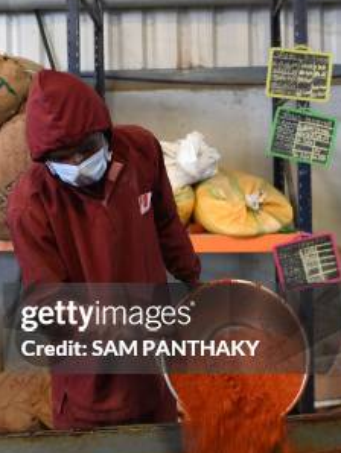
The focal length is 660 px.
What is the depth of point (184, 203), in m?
2.463
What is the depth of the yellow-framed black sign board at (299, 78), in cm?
238.3
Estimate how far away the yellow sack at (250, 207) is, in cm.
243.9
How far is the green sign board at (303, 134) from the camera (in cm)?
238.7
